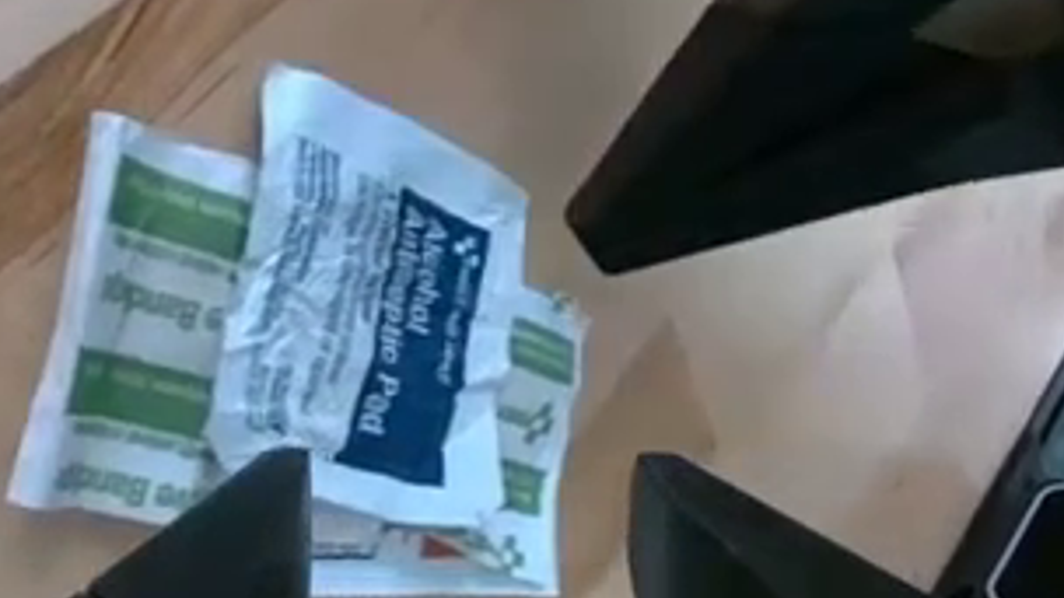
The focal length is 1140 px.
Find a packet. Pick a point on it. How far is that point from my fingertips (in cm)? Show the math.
Where the fingertips would meet: pixel (468, 505), depth ≈ 11.0 cm
Packet: pixel (369, 319), depth ≈ 14.1 cm
Forward = object depth - fingertip depth = 14.1 - 11.0 = 3.1 cm
Right of the fingertips ≈ -0.9 cm
Down from the fingertips ≈ -1.7 cm
Straight-line distance = √(forward² + right² + down²) = √(3.1² + (-0.9)² + (-1.7)²) = 3.6 cm
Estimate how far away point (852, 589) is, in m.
0.073
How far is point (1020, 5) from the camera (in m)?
0.138
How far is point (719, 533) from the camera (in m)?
0.083
